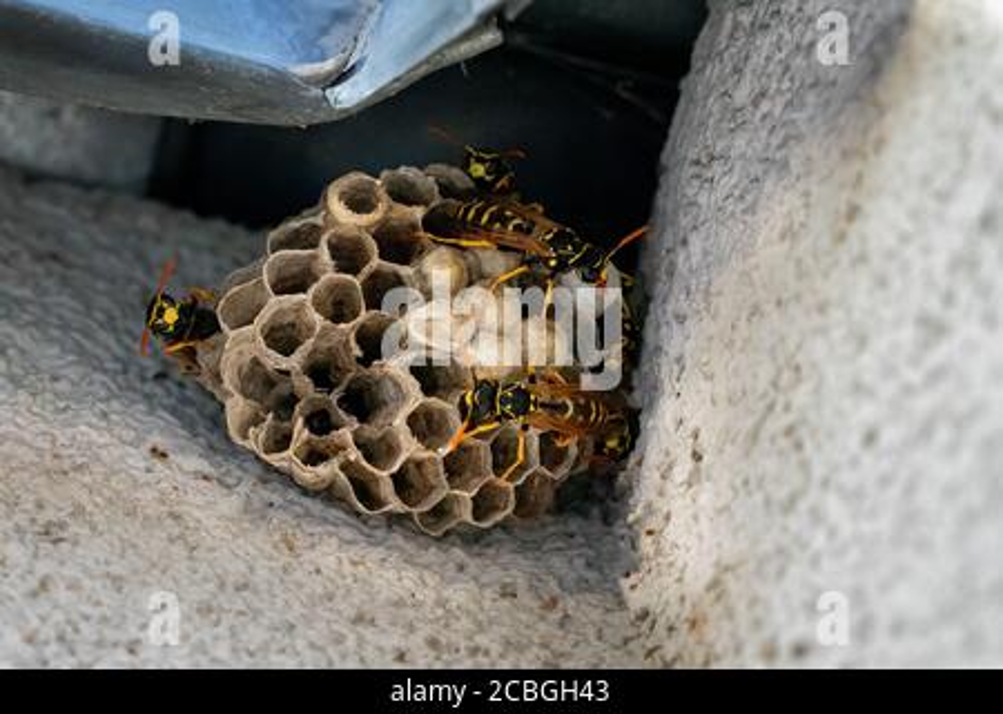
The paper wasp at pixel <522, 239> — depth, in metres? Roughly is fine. 0.19m, roughly.
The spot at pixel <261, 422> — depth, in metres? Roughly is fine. 0.18m, roughly.
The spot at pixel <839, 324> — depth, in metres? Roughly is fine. 0.15m, roughly.
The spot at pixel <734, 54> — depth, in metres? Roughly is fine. 0.18m, roughly.
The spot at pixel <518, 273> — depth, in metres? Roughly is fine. 0.19m, roughly.
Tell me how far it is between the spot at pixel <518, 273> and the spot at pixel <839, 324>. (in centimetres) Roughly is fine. Around 4cm, point to point.
